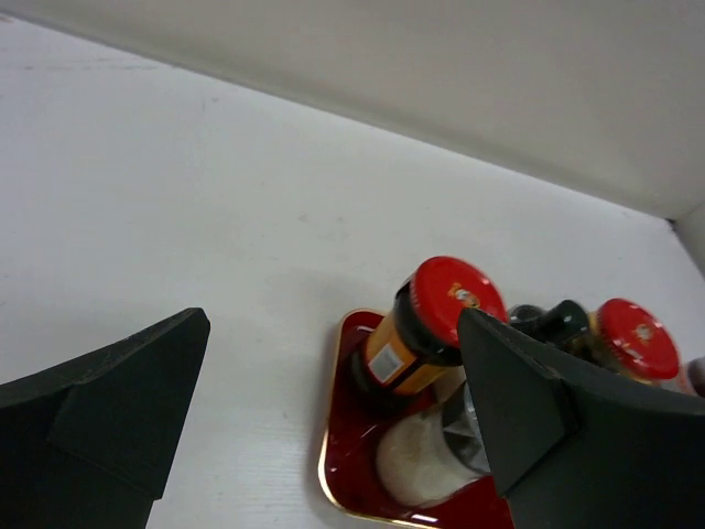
(1) Depth difference? the point at (527, 192) vs. the point at (24, 228). A rough figure will do.
Solution: Roughly 31 centimeters.
(2) How far does the point at (167, 217) lie from the point of view of this shot? A rough figure will do.
Solution: Roughly 39 centimeters.
(3) What depth would a depth sensor at the camera report for the point at (290, 255)? A rough figure will do.
Solution: Roughly 42 centimeters.
(4) How far away does the point at (327, 302) sit from the point where this was shot? A rough figure will do.
Solution: Roughly 40 centimeters.
(5) Estimate the camera's range to the point at (159, 173). A rough figure will do.
Solution: Roughly 42 centimeters.
